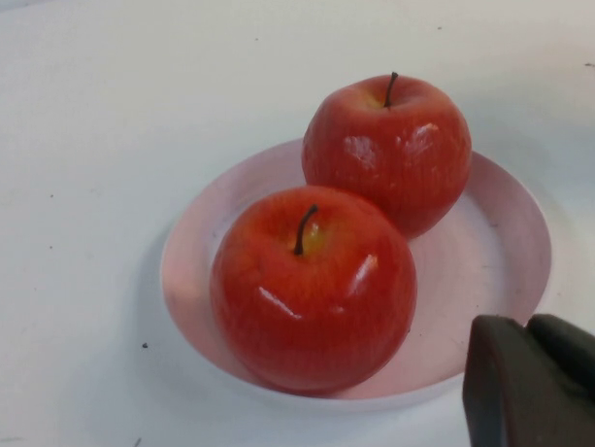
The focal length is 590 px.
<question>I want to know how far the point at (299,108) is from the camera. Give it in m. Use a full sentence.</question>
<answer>Seen from the camera, the point at (299,108) lies at a depth of 0.425 m.</answer>
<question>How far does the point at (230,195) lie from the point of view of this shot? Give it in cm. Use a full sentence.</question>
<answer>The depth of the point at (230,195) is 34.2 cm.</answer>
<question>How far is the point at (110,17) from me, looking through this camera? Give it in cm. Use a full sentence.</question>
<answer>The camera is separated from the point at (110,17) by 59.9 cm.</answer>
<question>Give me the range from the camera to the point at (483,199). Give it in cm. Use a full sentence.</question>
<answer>The z-distance from the camera to the point at (483,199) is 31.7 cm.</answer>
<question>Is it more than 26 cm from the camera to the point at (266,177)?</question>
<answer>yes</answer>
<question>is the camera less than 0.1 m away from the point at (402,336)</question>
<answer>no</answer>
